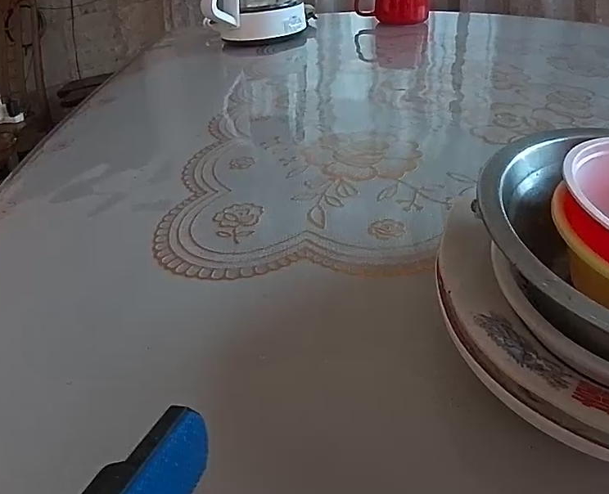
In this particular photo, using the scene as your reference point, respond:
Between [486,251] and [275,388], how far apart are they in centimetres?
10.8

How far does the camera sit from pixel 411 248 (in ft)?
0.913

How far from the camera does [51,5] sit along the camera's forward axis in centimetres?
183.9

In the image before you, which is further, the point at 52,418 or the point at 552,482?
the point at 52,418

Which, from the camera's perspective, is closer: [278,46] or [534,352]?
[534,352]

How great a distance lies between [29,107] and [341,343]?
226.6 centimetres

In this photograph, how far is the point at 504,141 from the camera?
0.382 m

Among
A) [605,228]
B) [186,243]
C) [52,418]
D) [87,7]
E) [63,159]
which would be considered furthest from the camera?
[87,7]

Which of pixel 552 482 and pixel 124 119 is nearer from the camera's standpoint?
pixel 552 482

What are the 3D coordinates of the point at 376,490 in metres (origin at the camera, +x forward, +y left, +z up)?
(0.165, -0.023, -0.087)

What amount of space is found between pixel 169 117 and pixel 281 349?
33.6cm

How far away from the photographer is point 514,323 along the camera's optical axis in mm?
171

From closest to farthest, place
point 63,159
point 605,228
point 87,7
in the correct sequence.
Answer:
point 605,228 < point 63,159 < point 87,7

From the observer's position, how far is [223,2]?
0.650 meters

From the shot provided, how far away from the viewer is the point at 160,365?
225 mm

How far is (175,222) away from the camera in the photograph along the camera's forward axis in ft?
1.060

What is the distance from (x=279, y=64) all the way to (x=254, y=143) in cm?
23.1

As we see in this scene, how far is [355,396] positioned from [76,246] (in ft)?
0.716

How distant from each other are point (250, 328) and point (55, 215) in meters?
0.212

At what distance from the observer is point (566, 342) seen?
15.5 centimetres

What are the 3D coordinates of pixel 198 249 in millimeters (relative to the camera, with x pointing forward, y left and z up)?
(296, 64, -1)

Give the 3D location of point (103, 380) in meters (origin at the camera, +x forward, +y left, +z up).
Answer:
(0.220, 0.098, -0.061)

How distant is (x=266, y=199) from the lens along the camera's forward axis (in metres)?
0.336
